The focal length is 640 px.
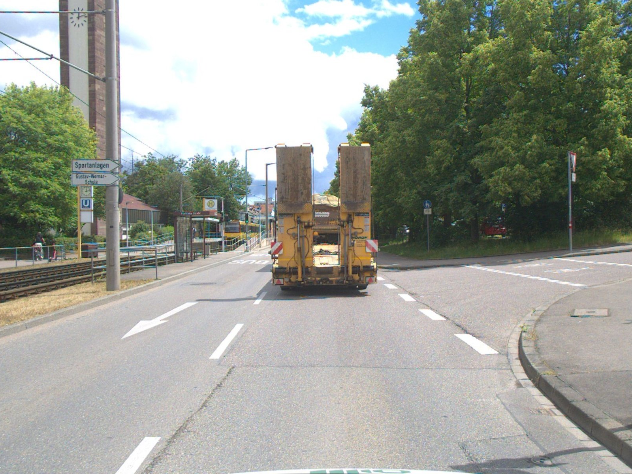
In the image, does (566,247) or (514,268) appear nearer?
(514,268)

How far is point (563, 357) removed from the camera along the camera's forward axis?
714 centimetres

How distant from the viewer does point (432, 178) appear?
3291cm

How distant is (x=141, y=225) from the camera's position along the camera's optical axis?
3077 inches

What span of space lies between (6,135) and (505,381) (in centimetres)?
4070

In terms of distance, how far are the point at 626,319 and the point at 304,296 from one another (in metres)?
7.66

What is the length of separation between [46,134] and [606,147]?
107ft

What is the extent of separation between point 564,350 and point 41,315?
29.4 feet

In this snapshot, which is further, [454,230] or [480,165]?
[454,230]

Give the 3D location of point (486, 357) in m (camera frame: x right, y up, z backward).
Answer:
(2.10, -1.41, -7.81)

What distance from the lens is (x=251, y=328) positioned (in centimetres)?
1024

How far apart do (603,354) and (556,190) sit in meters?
21.3

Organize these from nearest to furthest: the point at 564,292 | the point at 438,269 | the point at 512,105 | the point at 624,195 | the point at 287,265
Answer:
1. the point at 564,292
2. the point at 287,265
3. the point at 438,269
4. the point at 512,105
5. the point at 624,195

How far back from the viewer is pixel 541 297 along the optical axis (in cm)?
1295

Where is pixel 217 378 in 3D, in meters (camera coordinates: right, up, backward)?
(-1.05, -1.43, -6.81)

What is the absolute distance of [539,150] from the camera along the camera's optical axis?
26.5 m

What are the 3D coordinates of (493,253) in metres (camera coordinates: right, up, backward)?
(8.02, -0.72, -28.58)

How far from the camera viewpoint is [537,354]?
291 inches

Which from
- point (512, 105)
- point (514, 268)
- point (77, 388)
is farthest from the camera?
point (512, 105)

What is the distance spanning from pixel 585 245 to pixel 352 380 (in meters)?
22.9

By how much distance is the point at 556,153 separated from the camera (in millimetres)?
26448

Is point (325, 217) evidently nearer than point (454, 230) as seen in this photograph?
Yes

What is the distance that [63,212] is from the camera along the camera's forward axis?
1656 inches
